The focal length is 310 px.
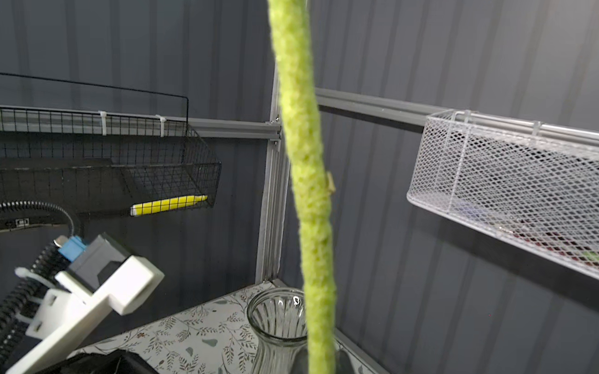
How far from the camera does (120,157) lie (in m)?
0.577

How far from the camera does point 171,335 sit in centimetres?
62.3

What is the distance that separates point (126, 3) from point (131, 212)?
318 millimetres

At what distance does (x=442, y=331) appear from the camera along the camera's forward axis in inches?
20.11

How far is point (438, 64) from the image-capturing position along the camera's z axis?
1.569ft

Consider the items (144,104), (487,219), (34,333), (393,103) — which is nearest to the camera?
(34,333)

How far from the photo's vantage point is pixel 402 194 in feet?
1.809

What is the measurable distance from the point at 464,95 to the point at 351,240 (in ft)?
1.132

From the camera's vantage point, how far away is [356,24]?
0.595 metres

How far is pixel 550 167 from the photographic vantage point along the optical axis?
1.046ft

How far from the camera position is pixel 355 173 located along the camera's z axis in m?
0.635

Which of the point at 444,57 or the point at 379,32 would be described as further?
the point at 379,32

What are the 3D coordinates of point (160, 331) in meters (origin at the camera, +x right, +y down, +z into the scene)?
(-0.271, 0.266, 0.632)

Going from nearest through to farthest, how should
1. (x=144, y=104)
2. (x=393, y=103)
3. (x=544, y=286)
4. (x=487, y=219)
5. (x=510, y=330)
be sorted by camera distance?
(x=487, y=219)
(x=544, y=286)
(x=510, y=330)
(x=393, y=103)
(x=144, y=104)

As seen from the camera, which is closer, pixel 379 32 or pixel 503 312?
pixel 503 312

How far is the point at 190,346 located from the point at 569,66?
722mm

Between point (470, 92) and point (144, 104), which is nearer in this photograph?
point (470, 92)

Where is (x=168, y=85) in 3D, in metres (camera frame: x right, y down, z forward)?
(-0.240, -0.176, 0.601)

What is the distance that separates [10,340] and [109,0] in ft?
1.613

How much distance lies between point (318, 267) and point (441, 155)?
14.12 inches

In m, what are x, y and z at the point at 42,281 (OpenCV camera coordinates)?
(-0.165, 0.058, 0.214)

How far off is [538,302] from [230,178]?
2.028 ft

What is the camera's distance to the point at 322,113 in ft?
2.284
